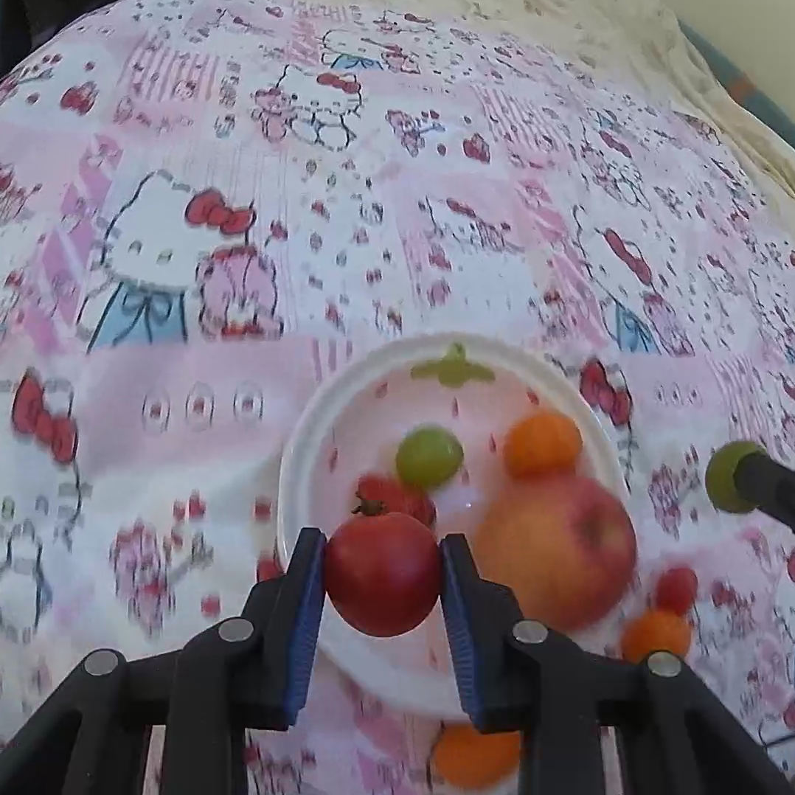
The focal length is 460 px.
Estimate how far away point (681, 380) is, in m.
0.296
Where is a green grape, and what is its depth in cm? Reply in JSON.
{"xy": [428, 458], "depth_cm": 21.6}
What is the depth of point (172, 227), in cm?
22.5
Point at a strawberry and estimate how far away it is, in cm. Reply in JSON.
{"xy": [379, 494], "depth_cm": 21.0}
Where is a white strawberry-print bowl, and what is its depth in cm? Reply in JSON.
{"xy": [346, 434], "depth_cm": 22.1}
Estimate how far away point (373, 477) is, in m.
0.218
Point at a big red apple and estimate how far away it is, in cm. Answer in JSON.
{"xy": [555, 537], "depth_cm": 17.3}
